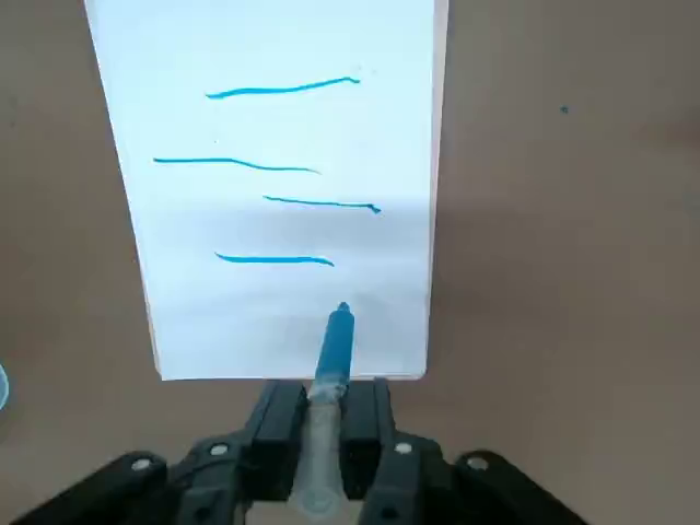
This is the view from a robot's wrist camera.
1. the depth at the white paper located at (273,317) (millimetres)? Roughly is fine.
332
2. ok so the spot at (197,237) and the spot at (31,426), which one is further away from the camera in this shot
spot at (31,426)
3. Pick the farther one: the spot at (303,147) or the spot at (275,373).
spot at (275,373)
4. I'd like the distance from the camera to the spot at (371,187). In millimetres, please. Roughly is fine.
300
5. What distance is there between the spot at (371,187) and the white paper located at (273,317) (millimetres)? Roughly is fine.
126
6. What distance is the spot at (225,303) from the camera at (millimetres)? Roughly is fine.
329
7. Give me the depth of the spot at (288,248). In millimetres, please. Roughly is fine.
315
